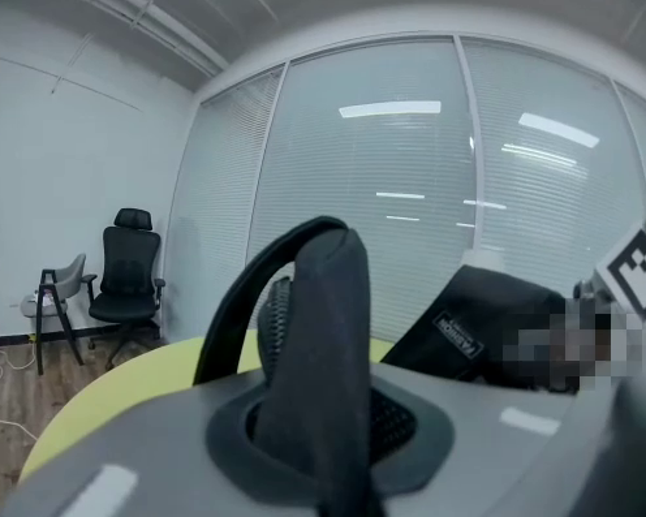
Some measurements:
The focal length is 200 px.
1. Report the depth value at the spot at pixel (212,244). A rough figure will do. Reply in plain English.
Approximately 121 centimeters.
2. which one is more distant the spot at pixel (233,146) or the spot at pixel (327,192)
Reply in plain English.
The spot at pixel (233,146) sits farther back.
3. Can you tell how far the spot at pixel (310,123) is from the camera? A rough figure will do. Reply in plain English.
The camera is 96 centimeters from the spot at pixel (310,123).
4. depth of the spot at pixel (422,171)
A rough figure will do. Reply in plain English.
The spot at pixel (422,171) sits about 74 centimeters away.
